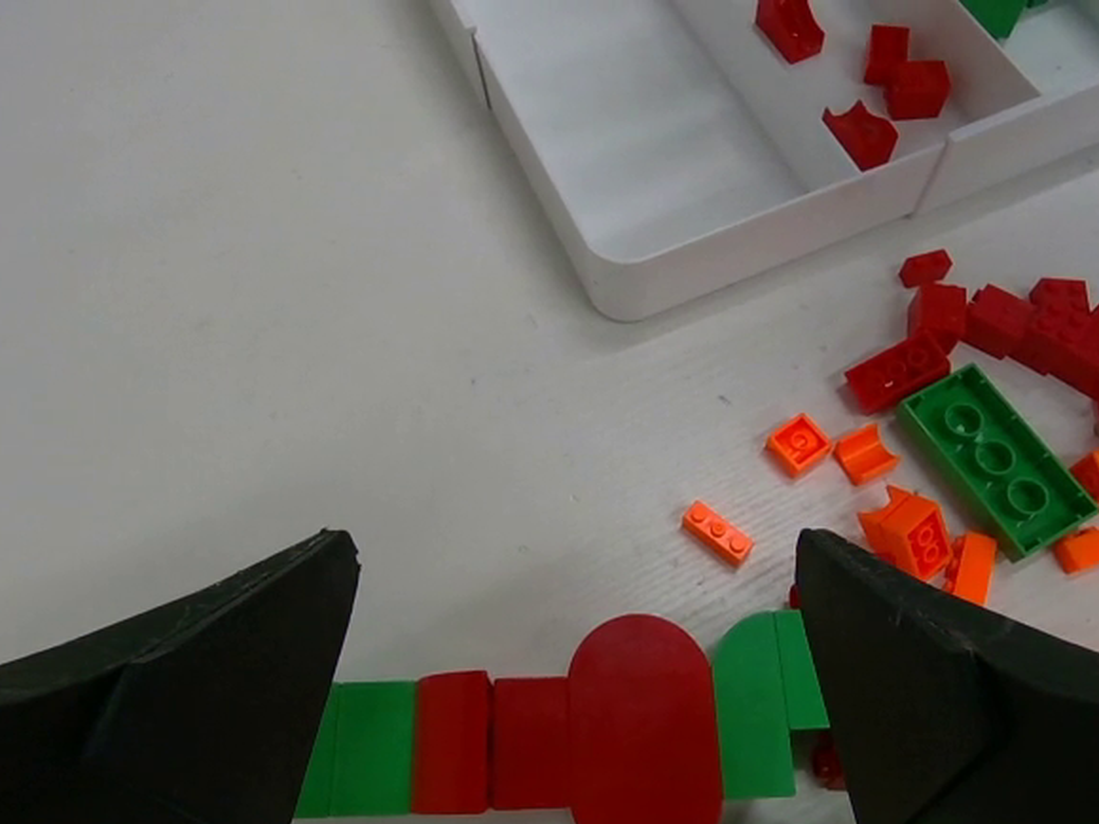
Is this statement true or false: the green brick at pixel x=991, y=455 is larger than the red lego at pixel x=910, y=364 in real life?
True

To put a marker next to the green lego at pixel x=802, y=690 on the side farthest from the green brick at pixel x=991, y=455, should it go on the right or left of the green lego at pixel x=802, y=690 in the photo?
Left

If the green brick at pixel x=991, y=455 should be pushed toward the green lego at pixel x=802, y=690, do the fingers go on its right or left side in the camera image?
Right

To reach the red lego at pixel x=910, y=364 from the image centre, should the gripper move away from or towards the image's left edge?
Away from

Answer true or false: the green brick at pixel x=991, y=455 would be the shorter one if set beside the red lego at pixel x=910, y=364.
False

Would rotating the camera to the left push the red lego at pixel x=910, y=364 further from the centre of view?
Yes

